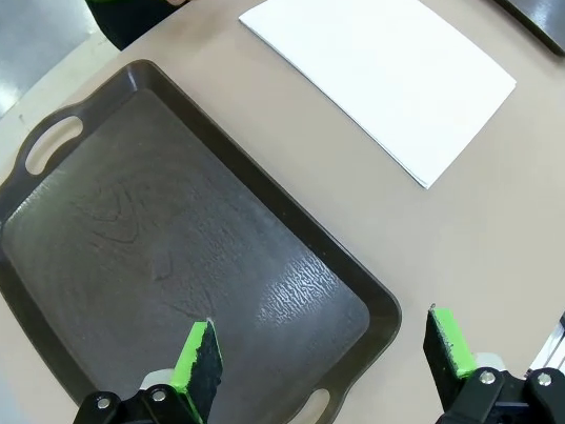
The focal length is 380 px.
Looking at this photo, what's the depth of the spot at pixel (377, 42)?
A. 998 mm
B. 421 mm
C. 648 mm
B. 421 mm

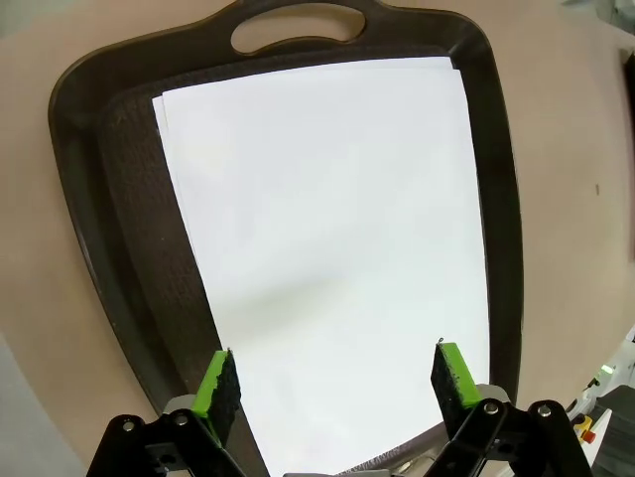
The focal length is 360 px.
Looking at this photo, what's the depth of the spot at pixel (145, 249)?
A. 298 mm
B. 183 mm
B. 183 mm

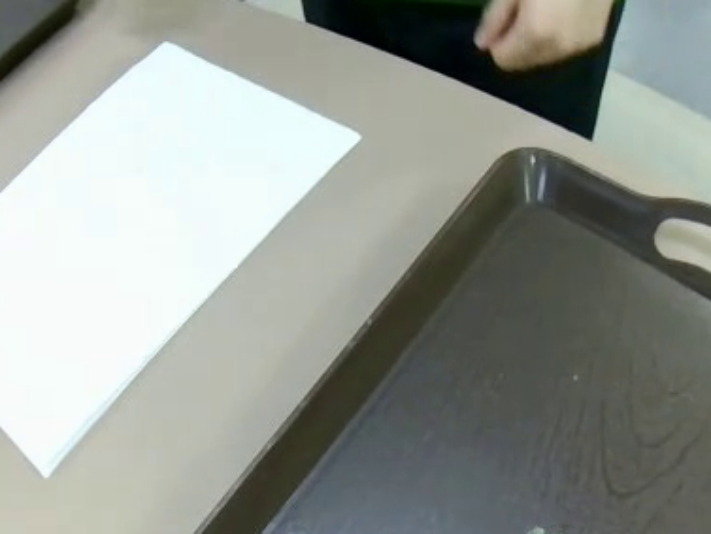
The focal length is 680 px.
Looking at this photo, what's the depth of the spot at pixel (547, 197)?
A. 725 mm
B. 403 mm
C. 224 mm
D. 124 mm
B. 403 mm

